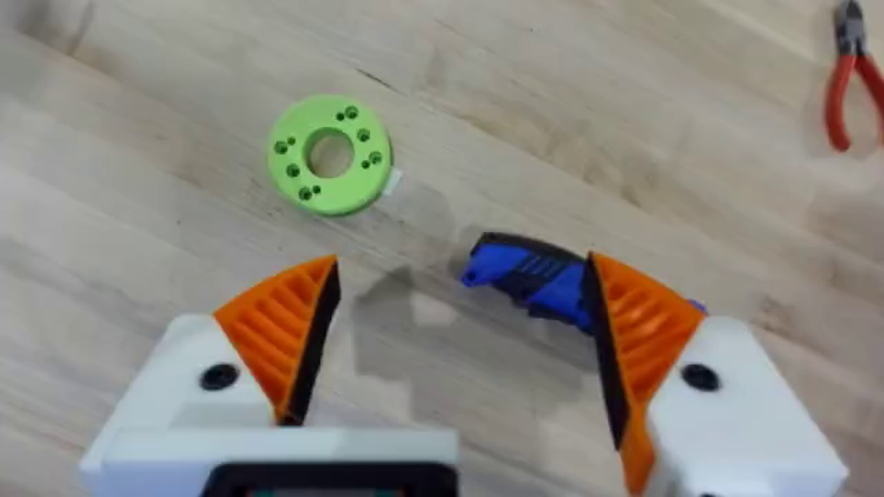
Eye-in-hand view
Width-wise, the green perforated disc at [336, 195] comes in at 0.088 metres.
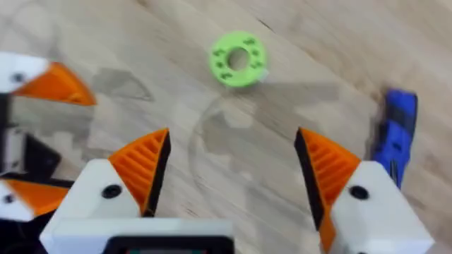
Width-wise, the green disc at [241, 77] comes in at 0.089 metres.
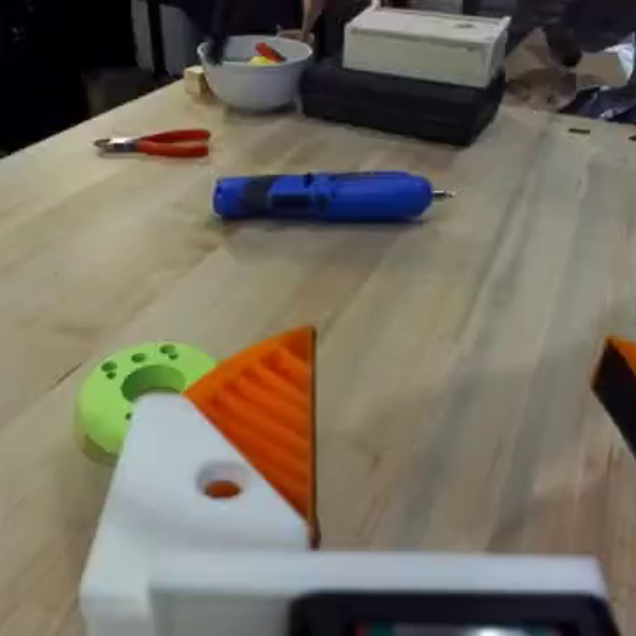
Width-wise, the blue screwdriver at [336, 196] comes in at 0.044 metres.
